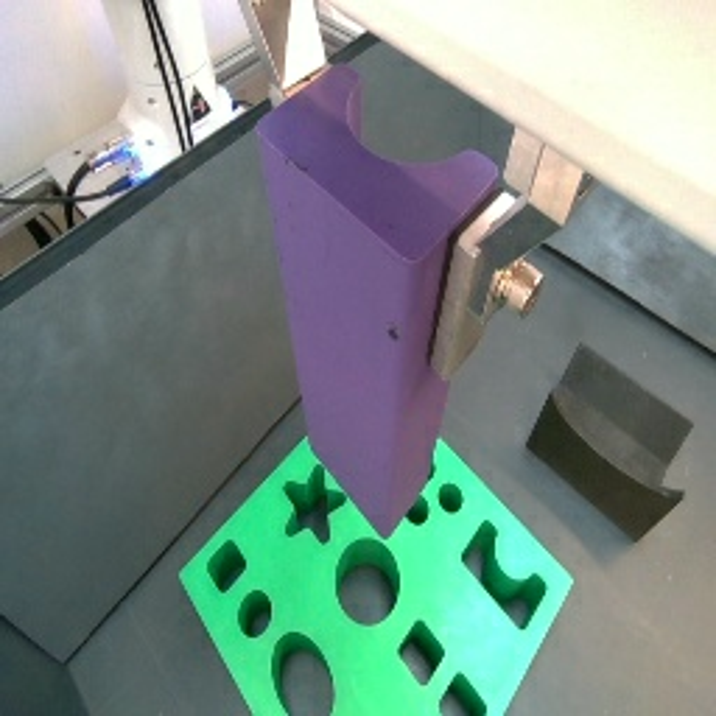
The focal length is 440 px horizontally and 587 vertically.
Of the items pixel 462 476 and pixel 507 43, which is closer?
pixel 507 43

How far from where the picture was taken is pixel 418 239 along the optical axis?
0.360 ft

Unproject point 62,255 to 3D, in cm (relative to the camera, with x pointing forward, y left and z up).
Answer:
(36.9, 24.4, 6.7)

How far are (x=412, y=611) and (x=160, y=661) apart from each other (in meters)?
0.22

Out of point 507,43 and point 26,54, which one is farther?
point 26,54

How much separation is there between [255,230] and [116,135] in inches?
18.68

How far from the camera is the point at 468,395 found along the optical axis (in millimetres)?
494

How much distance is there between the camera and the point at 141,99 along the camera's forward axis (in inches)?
21.45

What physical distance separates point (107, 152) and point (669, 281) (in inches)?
29.51

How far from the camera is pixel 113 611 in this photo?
1.291ft

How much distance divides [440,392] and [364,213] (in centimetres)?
8.4

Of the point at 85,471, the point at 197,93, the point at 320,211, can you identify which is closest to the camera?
the point at 320,211

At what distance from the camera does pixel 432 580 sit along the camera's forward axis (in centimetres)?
35.3

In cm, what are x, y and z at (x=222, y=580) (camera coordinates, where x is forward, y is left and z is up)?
(38.9, 11.4, -14.7)

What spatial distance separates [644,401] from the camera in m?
0.45

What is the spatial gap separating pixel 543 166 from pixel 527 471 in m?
0.40

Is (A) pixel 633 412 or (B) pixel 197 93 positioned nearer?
(A) pixel 633 412

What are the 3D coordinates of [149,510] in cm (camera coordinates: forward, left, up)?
(40.4, 18.6, -10.4)

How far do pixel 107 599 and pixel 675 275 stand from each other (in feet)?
2.19

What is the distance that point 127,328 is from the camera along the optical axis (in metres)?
0.39

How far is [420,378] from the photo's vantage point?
0.513 ft

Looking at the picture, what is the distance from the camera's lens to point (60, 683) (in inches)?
13.90

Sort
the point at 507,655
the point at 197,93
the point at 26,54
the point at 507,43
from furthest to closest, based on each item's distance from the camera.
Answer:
the point at 26,54 > the point at 197,93 > the point at 507,655 > the point at 507,43
